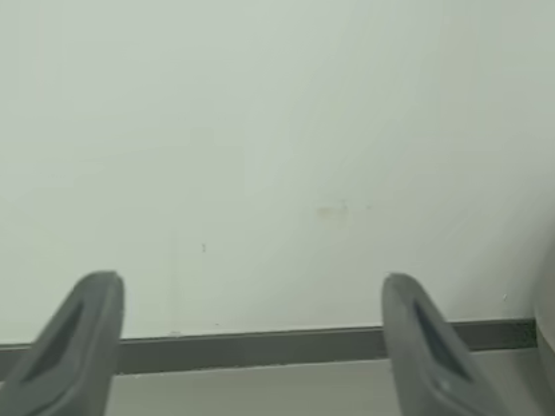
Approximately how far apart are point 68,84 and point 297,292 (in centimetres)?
31.9

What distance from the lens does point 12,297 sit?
62.8 centimetres

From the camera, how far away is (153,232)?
2.054 feet

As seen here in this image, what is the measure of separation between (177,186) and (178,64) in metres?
0.115

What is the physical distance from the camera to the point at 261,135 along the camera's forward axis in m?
0.598

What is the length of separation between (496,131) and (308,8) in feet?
0.753

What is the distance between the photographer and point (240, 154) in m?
0.604

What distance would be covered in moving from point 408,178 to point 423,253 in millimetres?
100

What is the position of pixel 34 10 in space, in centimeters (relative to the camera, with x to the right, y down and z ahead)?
(-18.6, -15.2, 50.2)

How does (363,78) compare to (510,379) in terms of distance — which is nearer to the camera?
(363,78)

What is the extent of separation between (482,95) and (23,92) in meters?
0.408

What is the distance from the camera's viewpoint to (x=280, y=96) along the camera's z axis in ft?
1.911

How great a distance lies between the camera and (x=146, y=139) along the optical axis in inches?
22.66

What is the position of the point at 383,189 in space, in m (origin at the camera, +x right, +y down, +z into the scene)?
(0.105, -0.018, 0.655)

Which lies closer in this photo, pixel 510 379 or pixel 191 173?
pixel 191 173

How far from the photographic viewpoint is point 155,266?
64.7 centimetres

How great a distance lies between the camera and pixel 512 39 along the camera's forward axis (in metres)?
0.600

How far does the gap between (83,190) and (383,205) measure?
294mm

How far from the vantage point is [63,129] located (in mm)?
554

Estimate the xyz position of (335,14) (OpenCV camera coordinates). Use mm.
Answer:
(48, -160, 555)
